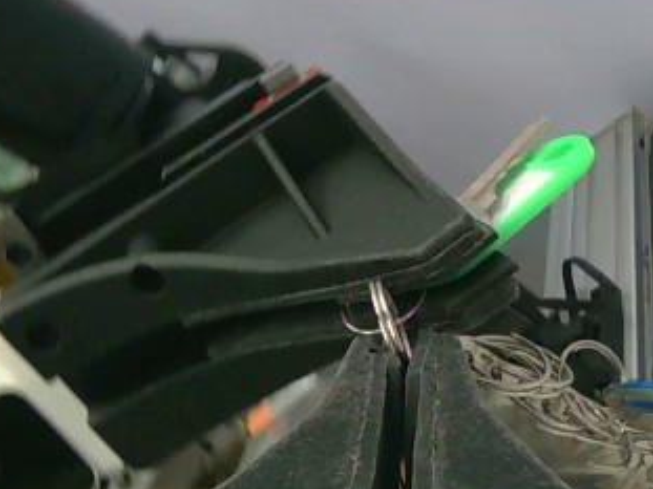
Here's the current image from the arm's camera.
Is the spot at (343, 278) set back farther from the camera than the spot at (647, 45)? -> nope
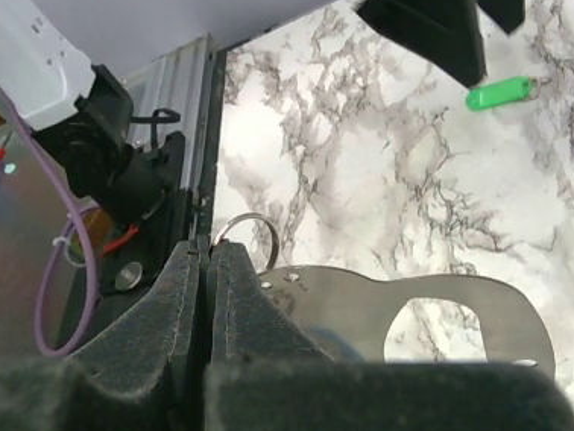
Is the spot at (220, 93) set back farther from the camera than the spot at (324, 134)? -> yep
